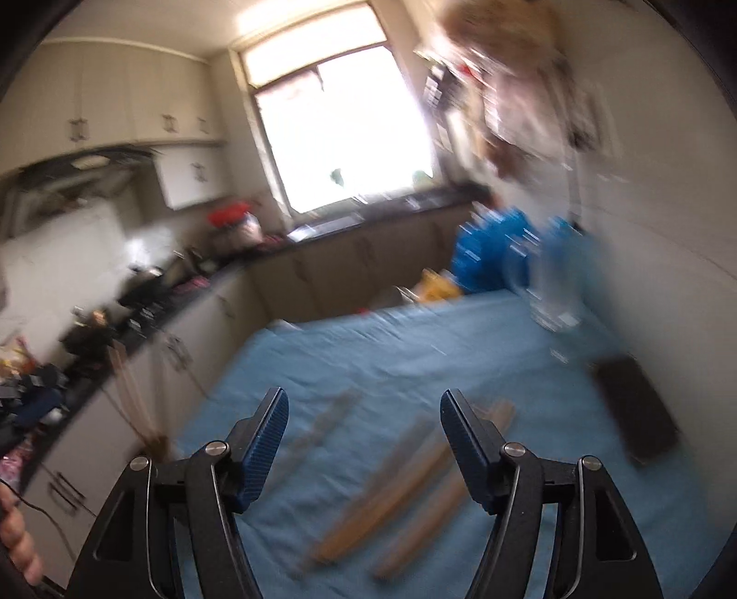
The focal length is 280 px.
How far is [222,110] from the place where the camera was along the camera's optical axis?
1579mm

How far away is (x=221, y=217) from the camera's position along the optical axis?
1.73 metres

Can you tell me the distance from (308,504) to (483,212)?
116.9 centimetres

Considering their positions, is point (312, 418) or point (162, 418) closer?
point (312, 418)

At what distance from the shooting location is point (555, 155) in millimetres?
433

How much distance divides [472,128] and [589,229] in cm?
70.9

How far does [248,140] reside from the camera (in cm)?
171.1

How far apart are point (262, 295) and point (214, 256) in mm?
439

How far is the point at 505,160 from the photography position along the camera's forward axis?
78.4 centimetres

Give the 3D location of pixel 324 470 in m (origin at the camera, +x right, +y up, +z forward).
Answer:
(-0.045, -0.173, 0.287)

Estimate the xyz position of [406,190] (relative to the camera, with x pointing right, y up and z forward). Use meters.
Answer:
(0.299, 0.887, 1.816)

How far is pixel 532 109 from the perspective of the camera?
1.374 ft

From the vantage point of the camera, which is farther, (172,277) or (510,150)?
(172,277)

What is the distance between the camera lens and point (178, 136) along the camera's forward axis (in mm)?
1189

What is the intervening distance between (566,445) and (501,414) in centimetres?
9.0

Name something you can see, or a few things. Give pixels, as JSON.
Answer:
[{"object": "window", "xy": [341, 134]}]

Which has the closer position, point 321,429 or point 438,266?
point 321,429

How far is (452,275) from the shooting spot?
902 millimetres
